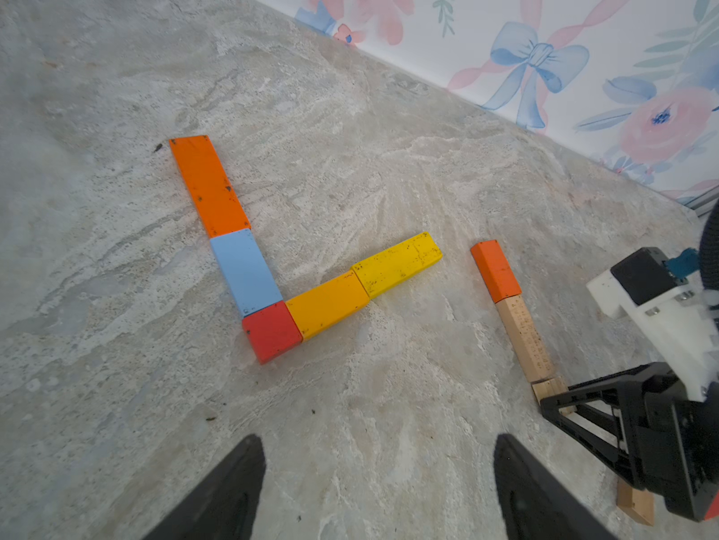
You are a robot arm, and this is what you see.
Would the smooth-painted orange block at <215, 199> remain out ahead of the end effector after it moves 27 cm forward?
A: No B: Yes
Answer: A
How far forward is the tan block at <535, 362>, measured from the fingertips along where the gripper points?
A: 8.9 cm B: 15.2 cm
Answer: B
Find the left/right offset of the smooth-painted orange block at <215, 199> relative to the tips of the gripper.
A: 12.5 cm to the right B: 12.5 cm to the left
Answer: B
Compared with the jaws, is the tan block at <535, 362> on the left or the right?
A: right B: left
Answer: A
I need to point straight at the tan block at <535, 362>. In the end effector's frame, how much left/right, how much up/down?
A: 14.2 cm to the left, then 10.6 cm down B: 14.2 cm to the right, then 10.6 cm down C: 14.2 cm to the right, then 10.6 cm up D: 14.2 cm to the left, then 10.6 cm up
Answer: B
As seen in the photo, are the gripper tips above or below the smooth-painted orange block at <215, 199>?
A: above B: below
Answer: B
